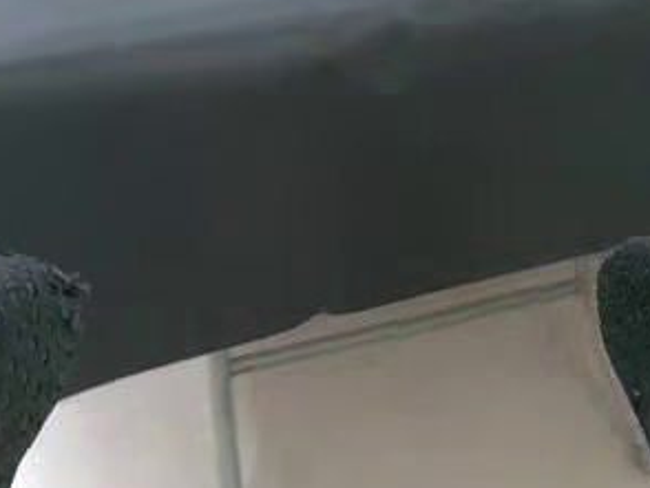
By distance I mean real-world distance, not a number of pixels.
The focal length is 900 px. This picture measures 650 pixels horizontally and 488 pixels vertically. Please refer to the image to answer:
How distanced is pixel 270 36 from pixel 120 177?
59 mm

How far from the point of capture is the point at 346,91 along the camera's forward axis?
26.0cm

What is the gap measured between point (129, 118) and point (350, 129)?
0.066 m

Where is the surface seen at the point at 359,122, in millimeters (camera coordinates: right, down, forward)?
(10, -36, 268)

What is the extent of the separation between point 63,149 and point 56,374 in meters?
0.159

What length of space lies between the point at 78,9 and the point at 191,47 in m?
0.038

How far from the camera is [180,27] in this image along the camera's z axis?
9.82 inches

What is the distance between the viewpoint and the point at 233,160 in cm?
26.2

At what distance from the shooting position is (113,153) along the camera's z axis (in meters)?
0.249

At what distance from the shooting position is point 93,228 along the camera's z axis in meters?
0.261

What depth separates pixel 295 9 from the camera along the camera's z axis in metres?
0.260

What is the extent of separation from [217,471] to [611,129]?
26.14 inches

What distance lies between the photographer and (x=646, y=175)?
0.318 metres

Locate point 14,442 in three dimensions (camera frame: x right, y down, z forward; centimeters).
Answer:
(-3.0, 1.9, 8.4)

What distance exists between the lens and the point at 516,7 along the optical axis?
10.66 inches

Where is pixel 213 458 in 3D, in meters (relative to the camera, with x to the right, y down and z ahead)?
(-0.113, 0.214, 0.901)

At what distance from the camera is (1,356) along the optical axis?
80mm
